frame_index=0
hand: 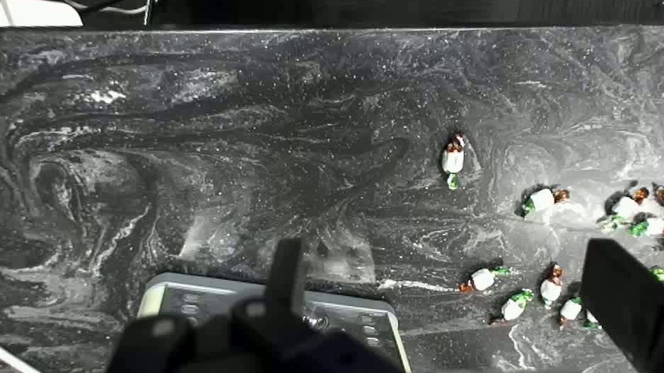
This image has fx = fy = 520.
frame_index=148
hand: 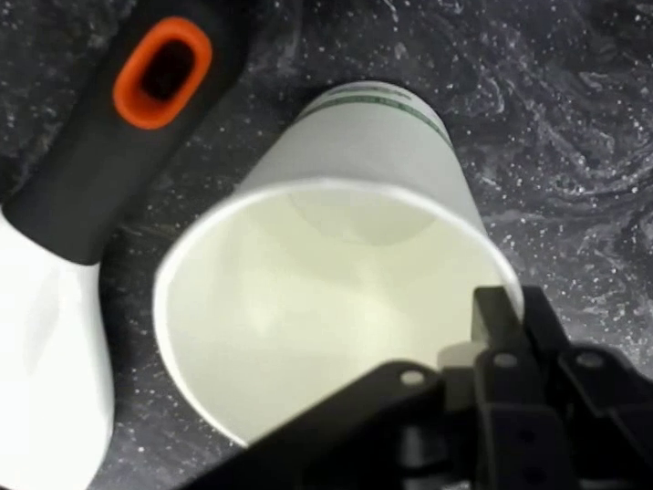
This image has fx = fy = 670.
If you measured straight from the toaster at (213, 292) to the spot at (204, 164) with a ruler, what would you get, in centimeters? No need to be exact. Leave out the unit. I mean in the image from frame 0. 14
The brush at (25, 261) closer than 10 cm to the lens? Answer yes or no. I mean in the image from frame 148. no
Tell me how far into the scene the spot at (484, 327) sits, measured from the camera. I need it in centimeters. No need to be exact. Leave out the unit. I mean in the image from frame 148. 15
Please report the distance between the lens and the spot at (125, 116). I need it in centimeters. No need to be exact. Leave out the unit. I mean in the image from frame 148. 22
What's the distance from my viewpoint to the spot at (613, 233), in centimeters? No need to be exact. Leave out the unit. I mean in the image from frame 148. 26
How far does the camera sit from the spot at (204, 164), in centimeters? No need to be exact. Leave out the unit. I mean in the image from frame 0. 51
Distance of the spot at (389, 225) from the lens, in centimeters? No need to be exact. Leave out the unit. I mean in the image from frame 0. 56
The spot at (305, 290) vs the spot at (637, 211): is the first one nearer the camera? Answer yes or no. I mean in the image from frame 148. yes
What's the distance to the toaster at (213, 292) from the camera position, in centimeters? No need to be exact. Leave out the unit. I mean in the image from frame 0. 54
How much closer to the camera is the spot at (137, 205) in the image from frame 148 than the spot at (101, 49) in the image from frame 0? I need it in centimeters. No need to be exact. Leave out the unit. 19
